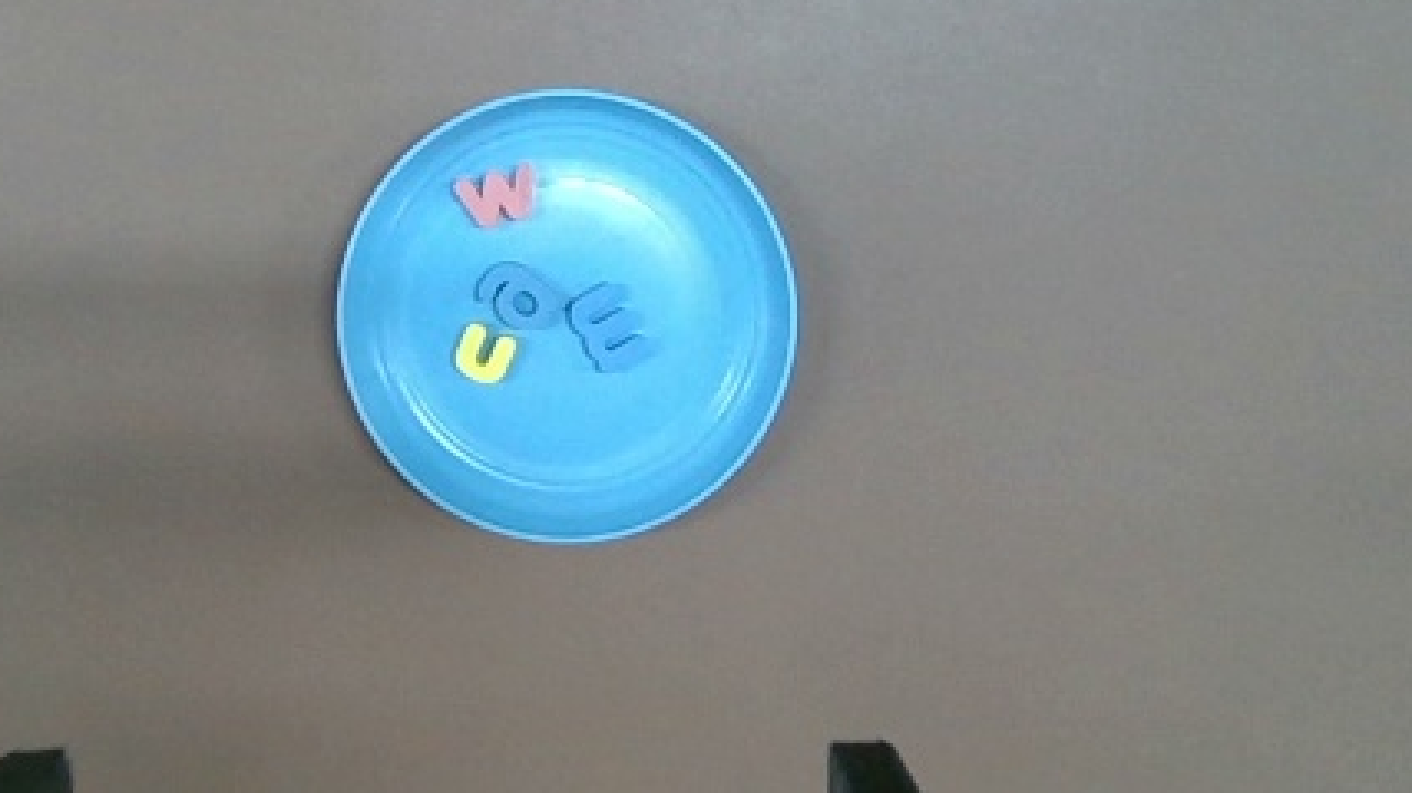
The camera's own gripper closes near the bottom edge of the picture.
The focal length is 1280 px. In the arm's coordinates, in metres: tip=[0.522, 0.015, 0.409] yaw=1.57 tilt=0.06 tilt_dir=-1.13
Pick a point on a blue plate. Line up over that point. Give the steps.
Blue plate: pixel (567, 312)
Spot straight below the gripper: (559, 302)
Gap right in the picture ~ 0.004 m
Gap up in the picture ~ -0.005 m
Picture right, in the arm's axes = (cos(yaw), sin(yaw)) = (cos(1.57), sin(1.57)) = (0.001, 1.000)
Picture up, in the arm's axes = (-sin(yaw), cos(yaw)) = (-1.000, 0.001)
Move = gap right * picture right + gap up * picture up = 0.004 * (0.001, 1.000) + (-0.005) * (-1.000, 0.001) = (0.005, 0.004) m
Goal = tip + move = (0.522, 0.015) + (0.005, 0.004) = (0.527, 0.019) m
Distance to move = sqrt(0.005**2 + 0.004**2) = 0.006 m
Already lined up (within 0.02 m)? 0.006 < 0.02, so yes
